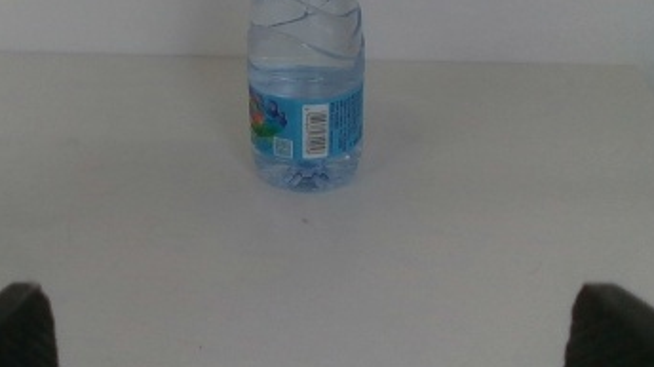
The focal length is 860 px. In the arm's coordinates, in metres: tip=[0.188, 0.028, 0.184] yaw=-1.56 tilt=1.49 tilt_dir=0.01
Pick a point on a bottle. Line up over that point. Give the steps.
Bottle: at (303, 33)
Spot straight below the gripper: below the picture
Error right in the picture ≈ 0.012 m
Error up in the picture ≈ 0.333 m
Picture right, in the arm's axes = (cos(yaw), sin(yaw)) = (cos(-1.56), sin(-1.56)) = (0.011, -1.000)
Picture up, in the arm's axes = (-sin(yaw), cos(yaw)) = (1.000, 0.011)
Move = error right × picture right + error up × picture up = 0.012 × (0.011, -1.000) + 0.333 × (1.000, 0.011) = (0.333, -0.008) m
Goal = tip + move = (0.188, 0.028) + (0.333, -0.008) = (0.521, 0.020) m
Length of the move = √(0.333² + (-0.008)²) = 0.333 m
Lined up before the move (within 0.02 m)? 0.333 ≥ 0.02, so no
